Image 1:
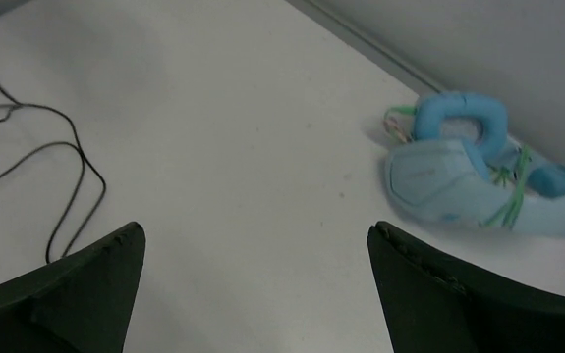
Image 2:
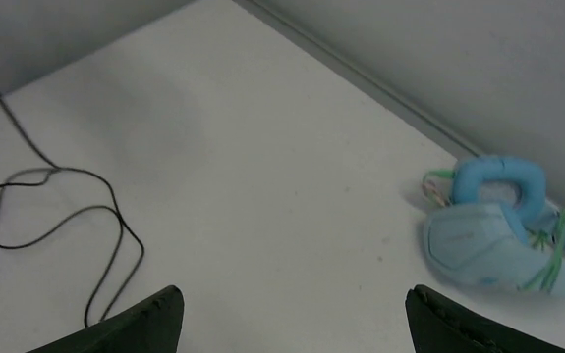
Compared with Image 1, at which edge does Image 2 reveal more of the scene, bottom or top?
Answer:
Top
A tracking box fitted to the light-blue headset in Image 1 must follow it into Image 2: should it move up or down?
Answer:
Down
